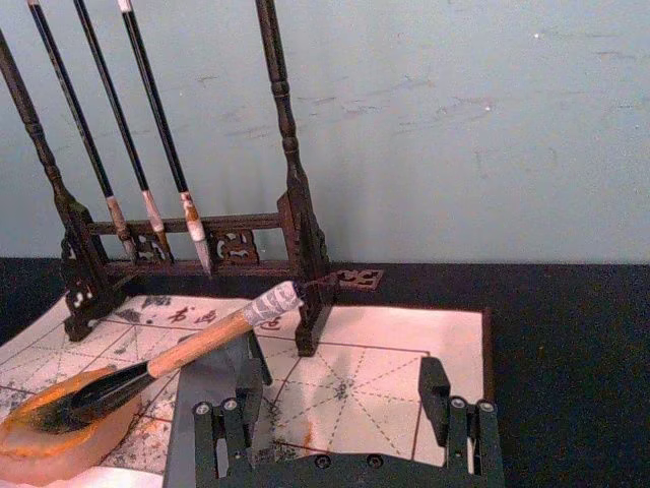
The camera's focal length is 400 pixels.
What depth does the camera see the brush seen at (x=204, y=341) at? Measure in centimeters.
23.8
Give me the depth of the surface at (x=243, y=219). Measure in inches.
13.6
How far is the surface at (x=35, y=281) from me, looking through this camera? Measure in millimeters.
574
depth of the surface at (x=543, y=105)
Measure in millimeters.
336
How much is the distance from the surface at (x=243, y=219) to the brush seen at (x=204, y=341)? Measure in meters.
0.134
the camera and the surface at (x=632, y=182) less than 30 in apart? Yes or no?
Yes
